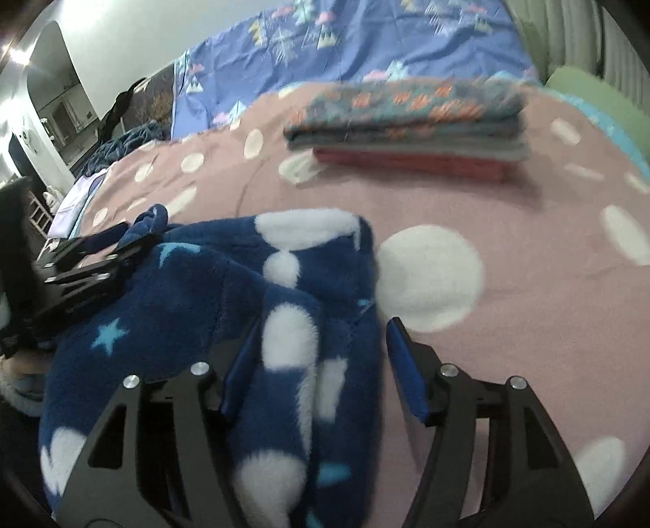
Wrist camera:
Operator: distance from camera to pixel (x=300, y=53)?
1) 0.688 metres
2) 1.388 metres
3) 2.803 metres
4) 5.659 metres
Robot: 1)
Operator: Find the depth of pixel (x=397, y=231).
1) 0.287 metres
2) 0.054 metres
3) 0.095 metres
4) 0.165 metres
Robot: 4)
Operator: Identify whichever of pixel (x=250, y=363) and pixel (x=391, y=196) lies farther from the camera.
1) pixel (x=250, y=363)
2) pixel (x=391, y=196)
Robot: 2)
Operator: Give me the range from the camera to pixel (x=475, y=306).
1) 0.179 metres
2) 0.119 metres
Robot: 2)
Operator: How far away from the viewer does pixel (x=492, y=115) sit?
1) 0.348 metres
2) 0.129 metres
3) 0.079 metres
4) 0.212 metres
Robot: 2)
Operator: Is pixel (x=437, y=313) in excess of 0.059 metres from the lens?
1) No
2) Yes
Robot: 2)
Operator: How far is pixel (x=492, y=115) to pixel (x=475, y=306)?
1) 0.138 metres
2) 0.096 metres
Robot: 1)
